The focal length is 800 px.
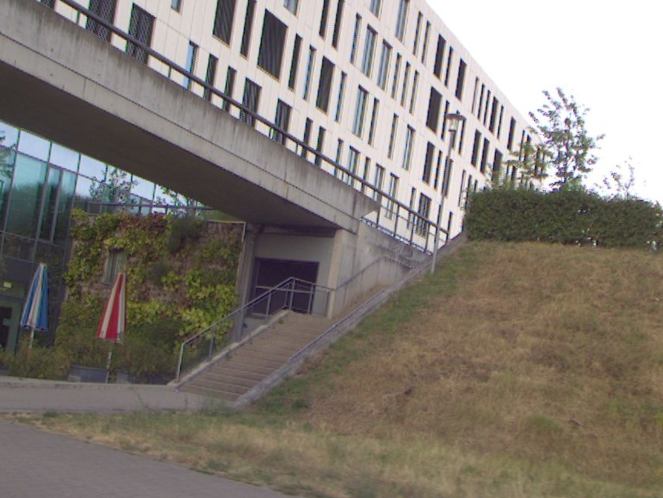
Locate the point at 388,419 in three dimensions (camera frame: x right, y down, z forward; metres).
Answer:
(1.07, 3.03, 14.68)

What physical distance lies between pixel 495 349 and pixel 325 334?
5.07m

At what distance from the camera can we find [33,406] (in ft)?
40.0

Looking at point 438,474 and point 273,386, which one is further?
point 273,386

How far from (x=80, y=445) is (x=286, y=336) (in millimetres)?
12306

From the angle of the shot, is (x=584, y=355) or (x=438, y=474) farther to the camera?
(x=584, y=355)

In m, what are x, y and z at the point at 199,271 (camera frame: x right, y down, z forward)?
(-4.39, 0.75, 26.87)

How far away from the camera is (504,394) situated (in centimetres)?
1533

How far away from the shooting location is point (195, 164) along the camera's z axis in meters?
19.4

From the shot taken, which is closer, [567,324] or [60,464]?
[60,464]

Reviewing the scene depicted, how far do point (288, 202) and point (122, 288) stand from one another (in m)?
5.79

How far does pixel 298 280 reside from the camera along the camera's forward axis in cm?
2537

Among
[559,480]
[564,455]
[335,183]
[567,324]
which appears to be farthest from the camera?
[335,183]

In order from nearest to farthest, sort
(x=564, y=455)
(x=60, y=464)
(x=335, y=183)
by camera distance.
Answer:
(x=60, y=464), (x=564, y=455), (x=335, y=183)

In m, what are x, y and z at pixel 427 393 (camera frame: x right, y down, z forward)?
(1.87, 2.71, 15.44)

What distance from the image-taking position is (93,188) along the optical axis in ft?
102

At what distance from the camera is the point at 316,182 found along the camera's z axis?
908 inches

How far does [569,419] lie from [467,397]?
78.2 inches

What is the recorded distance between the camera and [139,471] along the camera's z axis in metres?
7.78

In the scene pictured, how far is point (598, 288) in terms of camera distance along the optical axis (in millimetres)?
20051

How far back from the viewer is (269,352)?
20.2 m

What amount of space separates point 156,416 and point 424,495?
20.1 feet

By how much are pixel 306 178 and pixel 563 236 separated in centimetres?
757
